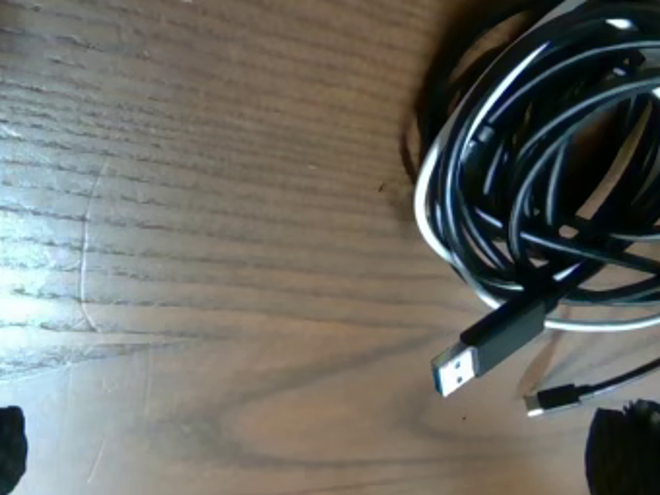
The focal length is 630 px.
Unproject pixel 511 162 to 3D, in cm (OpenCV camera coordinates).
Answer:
(4.9, -2.4, 17.3)

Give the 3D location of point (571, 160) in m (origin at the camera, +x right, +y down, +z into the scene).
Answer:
(0.086, -0.031, 0.225)

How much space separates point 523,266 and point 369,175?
0.052m

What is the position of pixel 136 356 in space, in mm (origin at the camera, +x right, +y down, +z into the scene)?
(-57, 32, 185)

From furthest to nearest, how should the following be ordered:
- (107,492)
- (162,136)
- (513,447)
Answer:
1. (513,447)
2. (107,492)
3. (162,136)

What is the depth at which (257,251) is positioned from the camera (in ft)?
0.603

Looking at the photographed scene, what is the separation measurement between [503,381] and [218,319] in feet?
0.525

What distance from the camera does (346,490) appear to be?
0.286m

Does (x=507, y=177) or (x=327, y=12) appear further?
(x=507, y=177)

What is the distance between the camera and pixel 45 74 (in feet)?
0.425

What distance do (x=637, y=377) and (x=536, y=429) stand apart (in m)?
0.064

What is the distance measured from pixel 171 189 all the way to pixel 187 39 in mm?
38

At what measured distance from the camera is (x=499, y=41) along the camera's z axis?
0.594 ft

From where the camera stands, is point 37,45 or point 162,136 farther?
point 162,136

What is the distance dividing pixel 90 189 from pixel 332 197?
0.069 meters

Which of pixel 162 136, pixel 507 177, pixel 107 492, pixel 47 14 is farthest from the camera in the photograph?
pixel 107 492

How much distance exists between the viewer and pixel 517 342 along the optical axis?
0.614 ft

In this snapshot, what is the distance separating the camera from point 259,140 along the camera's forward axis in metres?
0.163

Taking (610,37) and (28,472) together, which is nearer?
(610,37)

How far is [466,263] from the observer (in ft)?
0.614

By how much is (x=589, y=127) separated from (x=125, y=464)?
0.194 metres

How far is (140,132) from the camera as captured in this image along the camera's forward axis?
0.482 feet

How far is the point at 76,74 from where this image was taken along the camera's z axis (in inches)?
5.22
